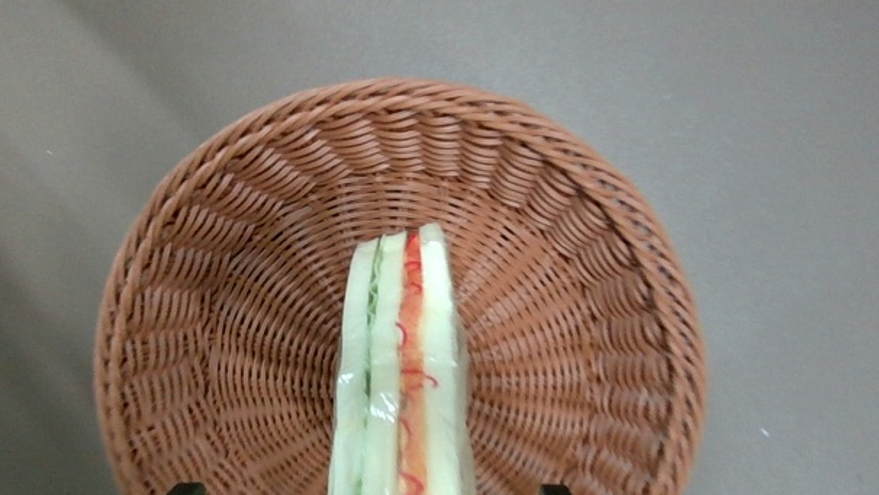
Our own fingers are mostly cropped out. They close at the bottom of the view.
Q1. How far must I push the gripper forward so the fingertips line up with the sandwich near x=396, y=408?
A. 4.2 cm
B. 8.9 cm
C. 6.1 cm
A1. C.

